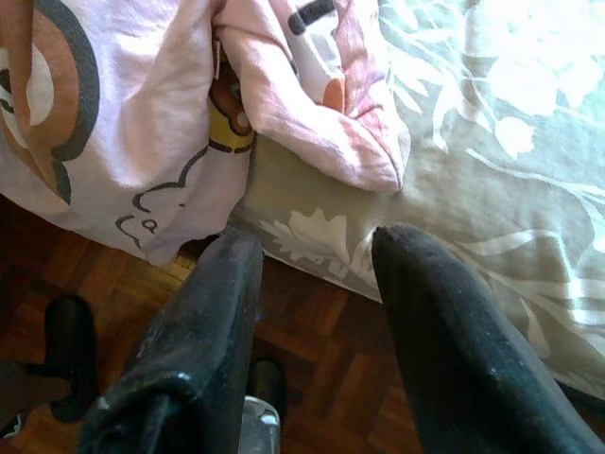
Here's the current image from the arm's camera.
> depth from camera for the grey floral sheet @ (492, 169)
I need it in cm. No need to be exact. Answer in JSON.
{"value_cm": 27}
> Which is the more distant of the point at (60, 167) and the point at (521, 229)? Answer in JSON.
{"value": "point at (521, 229)"}
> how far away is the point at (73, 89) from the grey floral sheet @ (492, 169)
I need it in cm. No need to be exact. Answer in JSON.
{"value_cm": 27}
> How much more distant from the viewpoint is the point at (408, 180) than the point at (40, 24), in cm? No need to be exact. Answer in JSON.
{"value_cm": 8}
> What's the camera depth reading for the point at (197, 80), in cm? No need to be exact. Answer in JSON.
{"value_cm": 21}
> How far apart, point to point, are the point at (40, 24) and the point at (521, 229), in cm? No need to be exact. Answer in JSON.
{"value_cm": 32}
